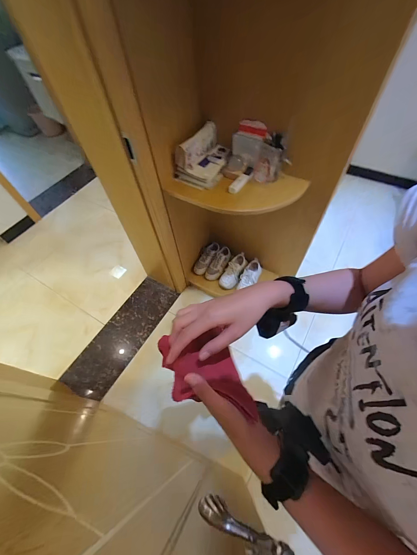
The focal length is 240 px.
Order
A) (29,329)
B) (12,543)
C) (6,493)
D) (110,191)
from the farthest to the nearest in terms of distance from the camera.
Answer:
(29,329), (110,191), (6,493), (12,543)

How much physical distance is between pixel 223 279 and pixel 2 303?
1.38 metres

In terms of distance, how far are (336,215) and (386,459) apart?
71.21 inches

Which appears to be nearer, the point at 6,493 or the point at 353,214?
the point at 6,493

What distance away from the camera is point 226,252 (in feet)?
4.65

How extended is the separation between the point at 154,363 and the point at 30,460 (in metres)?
0.97

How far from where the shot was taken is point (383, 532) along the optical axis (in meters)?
0.24

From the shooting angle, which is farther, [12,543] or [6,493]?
[6,493]

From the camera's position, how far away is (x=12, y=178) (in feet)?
7.14

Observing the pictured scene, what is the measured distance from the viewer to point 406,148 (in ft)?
5.28

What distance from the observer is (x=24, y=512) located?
0.22 metres

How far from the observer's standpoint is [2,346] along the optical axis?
54.23 inches

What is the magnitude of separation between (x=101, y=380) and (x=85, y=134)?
1.14 meters

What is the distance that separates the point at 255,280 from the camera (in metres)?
1.35

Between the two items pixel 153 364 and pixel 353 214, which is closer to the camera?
pixel 153 364

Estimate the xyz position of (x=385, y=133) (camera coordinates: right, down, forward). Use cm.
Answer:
(115.0, -93.5, 153.5)

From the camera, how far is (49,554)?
186 mm

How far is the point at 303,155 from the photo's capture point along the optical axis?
90.6cm

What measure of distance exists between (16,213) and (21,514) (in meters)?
2.02

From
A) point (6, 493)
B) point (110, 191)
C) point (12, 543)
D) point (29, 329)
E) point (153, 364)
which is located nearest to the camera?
point (12, 543)

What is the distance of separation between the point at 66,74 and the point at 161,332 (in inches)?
44.61

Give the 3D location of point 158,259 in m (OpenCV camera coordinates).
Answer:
(-0.291, -0.109, 1.388)

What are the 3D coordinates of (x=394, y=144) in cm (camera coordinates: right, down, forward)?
(125.6, -89.9, 159.4)
